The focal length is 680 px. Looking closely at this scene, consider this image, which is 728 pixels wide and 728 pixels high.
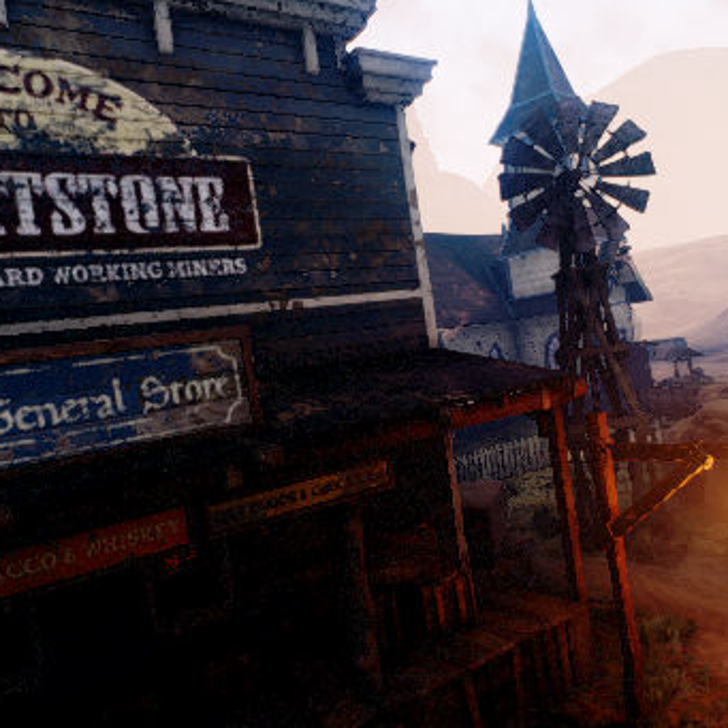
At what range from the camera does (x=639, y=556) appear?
40.5ft

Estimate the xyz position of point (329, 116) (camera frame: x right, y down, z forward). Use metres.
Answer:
(-0.45, -3.16, 8.85)

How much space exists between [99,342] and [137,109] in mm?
3544

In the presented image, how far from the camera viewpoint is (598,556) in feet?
41.0

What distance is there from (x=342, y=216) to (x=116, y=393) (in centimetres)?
462

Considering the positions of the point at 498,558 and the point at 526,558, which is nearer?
the point at 498,558

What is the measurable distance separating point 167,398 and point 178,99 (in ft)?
13.2

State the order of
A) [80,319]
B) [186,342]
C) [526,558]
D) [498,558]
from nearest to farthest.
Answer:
[186,342]
[80,319]
[498,558]
[526,558]

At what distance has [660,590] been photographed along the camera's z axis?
1014cm

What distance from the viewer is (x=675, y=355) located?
115 feet

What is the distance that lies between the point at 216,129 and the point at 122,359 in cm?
388

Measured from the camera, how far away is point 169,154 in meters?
7.54

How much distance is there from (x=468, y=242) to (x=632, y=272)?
9689 millimetres

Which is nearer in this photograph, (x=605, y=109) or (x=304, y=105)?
(x=304, y=105)

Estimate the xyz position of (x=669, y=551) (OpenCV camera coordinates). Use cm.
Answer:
(538, 333, 1210)

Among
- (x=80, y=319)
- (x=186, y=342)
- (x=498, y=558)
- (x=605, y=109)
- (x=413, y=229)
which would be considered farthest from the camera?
(x=605, y=109)

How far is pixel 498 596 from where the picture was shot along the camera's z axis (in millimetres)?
8680

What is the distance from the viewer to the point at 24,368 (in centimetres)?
469

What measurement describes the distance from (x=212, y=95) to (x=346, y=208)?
6.93 feet

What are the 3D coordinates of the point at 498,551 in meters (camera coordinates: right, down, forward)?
(2.13, 2.99, 10.81)

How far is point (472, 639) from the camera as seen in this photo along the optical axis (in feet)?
24.7

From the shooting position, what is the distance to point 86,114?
7.04 metres

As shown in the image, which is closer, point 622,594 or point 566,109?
point 622,594
